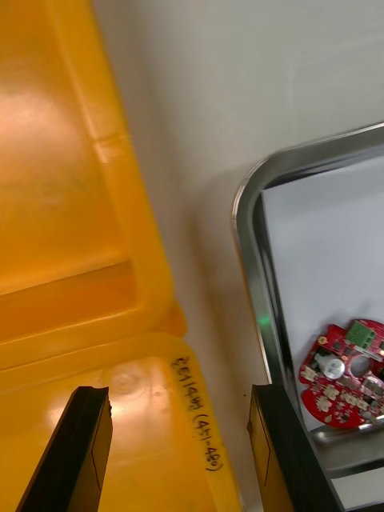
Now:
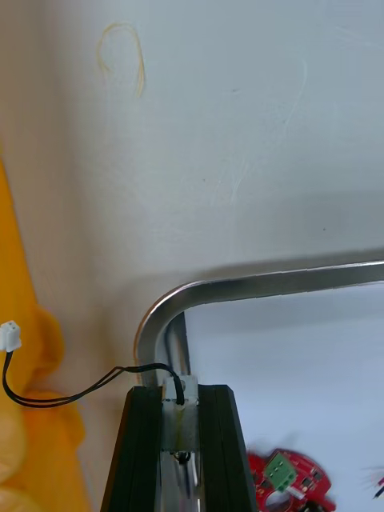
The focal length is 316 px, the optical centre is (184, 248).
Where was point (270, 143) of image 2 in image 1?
[315, 33]
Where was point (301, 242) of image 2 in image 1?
[352, 120]
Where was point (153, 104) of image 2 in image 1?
[213, 15]
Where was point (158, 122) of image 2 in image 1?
[219, 31]
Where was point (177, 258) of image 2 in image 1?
[248, 151]
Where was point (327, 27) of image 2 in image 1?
out of view
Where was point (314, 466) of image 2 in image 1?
out of view
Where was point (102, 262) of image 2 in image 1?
[186, 166]
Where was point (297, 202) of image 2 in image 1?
[344, 84]
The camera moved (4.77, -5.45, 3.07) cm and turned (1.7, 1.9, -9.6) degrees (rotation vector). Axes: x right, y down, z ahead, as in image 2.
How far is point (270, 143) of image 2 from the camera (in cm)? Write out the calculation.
Same point in image 1: (315, 33)
Lens distortion: small
With the camera's turn undone = (315, 33) rotated by (-1.7, -1.9, 9.6) degrees = (333, 72)
Shift in y = 72 - 143 = -71 px
Pixels from centre = 72 - 248 = -176 px
Depth = (focal length · move down - pixels from centre · move ahead) / shift = (316 · (-5.45) - (-176) · 3.07) / (-71) = (-1722.2 - (-540.32)) / (-71) = -1181.88 / (-71) = 16.6 cm
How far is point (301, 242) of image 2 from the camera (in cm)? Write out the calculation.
Same point in image 1: (352, 120)
Lens distortion: small
With the camera's turn undone = (352, 120) rotated by (-1.7, -1.9, 9.6) degrees = (355, 161)
Shift in y = 161 - 242 = -81 px
Pixels from centre = 161 - 248 = -87 px
Depth = (focal length · move down - pixels from centre · move ahead) / shift = (316 · (-5.45) - (-87) · 3.07) / (-81) = (-1722.2 - (-267.09)) / (-81) = -1455.11 / (-81) = 18.0 cm
